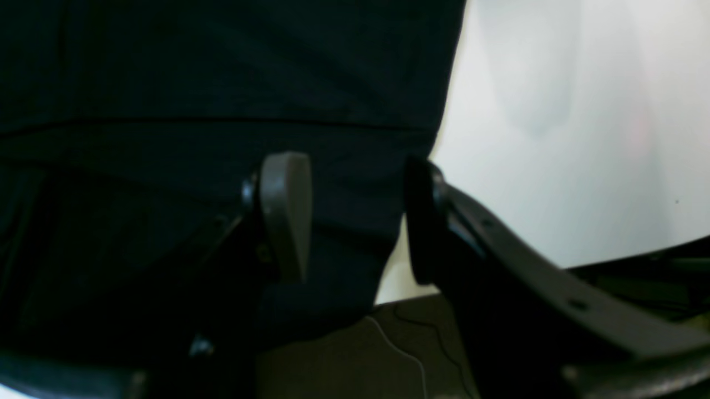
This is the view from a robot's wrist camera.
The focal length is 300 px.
Please compute the straight-line distance between the spot at pixel (679, 68) and the shirt located at (222, 66).
A. 1542 millimetres
B. 733 millimetres
C. 348 millimetres
C
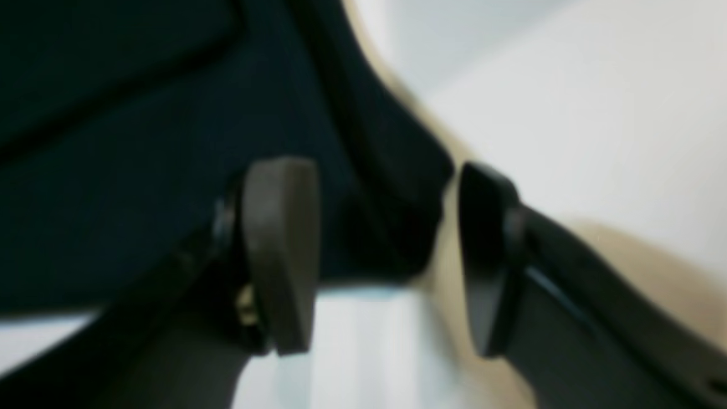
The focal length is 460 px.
Please compute the straight-line distance between the spot at pixel (159, 164) and the T-shirt located at (16, 136).
A. 30 millimetres
B. 56 millimetres
B
